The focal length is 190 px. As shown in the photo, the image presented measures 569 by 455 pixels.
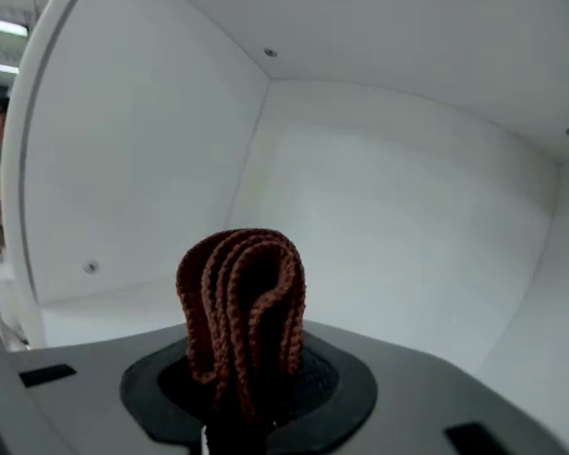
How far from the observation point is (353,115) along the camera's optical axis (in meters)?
0.201

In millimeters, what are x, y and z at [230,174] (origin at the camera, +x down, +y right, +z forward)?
(-74, -73, 247)

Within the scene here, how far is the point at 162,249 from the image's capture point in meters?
0.195

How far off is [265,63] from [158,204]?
0.225 metres

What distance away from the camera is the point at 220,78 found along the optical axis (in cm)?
17.2

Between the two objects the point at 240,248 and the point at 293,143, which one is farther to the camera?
the point at 293,143

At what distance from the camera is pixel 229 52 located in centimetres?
16.3

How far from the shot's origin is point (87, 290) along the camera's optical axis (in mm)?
126

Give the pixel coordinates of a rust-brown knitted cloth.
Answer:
[241, 311]

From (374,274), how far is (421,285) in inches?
2.07

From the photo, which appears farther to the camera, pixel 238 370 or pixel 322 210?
pixel 322 210

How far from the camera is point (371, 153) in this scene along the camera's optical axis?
199 millimetres

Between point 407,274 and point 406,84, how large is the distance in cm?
20.6

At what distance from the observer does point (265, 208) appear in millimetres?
253

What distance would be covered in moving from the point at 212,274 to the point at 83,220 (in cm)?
15.6

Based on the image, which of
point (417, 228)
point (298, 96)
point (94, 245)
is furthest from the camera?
point (298, 96)

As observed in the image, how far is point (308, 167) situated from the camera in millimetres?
227

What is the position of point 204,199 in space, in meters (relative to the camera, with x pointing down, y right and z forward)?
(-0.036, -0.102, 0.225)
